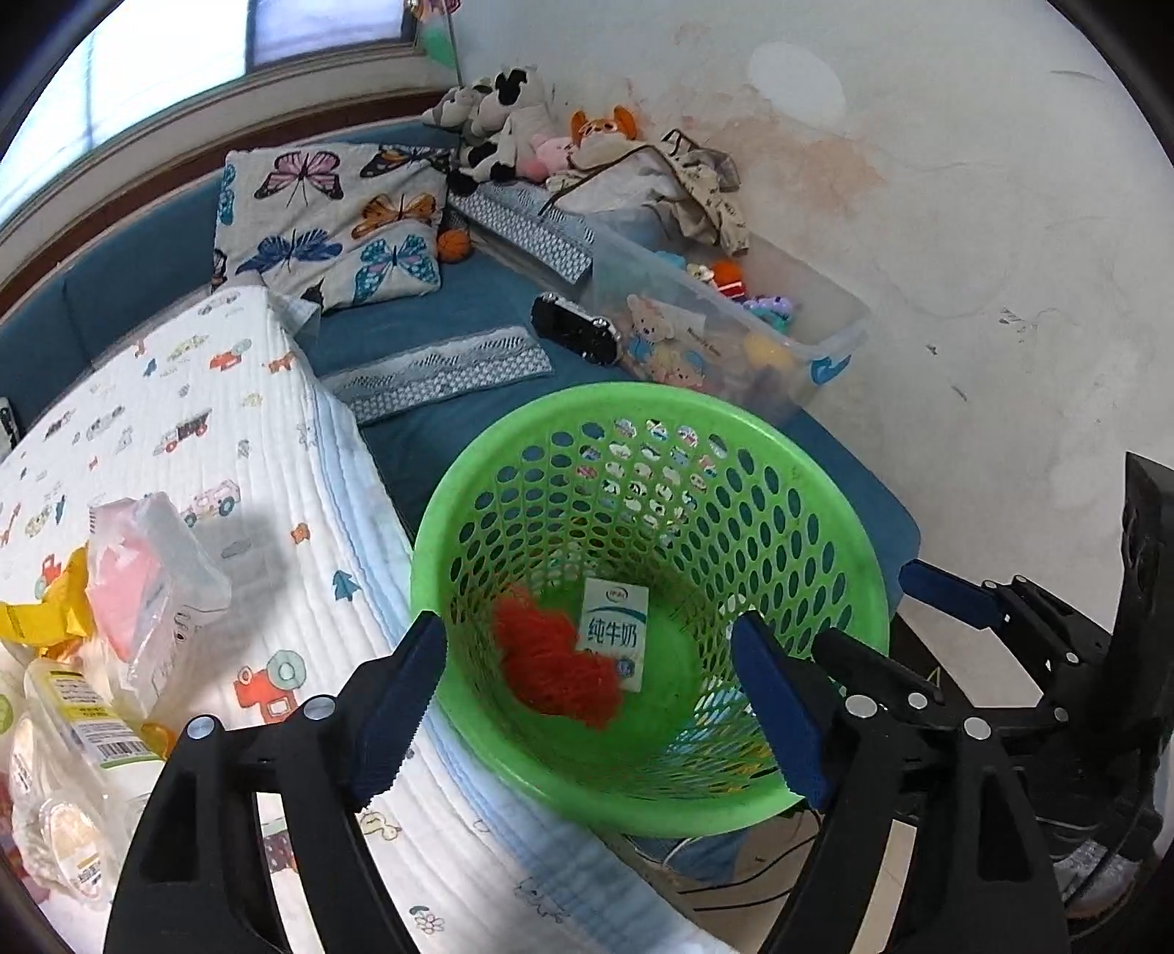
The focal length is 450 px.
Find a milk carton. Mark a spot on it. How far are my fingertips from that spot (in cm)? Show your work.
Where the fingertips would meet: at (584, 617), depth ≈ 13.1 cm
Milk carton: at (614, 630), depth ≈ 40.6 cm
Ahead = object depth − fingertip depth = 40.6 − 13.1 = 27.5 cm
Right of the fingertips ≈ 2.7 cm
Down from the fingertips ≈ 8.6 cm
Distance = √(ahead² + right² + down²) = √(27.5² + 2.7² + 8.6²) = 28.9 cm
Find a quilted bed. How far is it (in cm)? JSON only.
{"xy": [219, 410], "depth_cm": 24.9}
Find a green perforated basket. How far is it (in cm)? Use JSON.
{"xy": [507, 483], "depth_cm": 27.7}
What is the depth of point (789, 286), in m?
0.703
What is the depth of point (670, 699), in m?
0.411
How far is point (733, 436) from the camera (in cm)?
30.5
